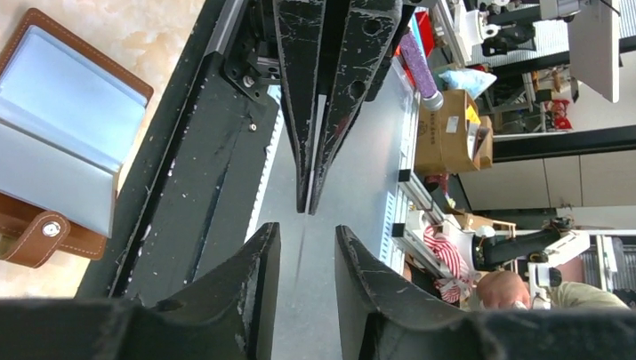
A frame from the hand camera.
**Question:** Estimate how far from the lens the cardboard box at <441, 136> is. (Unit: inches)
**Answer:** 119.5 inches

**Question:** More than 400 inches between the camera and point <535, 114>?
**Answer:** no

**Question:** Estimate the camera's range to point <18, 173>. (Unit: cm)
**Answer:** 22.6 centimetres

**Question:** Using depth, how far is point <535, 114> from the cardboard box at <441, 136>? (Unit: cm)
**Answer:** 301.0 centimetres

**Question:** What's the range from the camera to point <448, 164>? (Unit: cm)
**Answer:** 300.8 centimetres

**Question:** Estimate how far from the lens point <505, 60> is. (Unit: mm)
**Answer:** 4598 millimetres

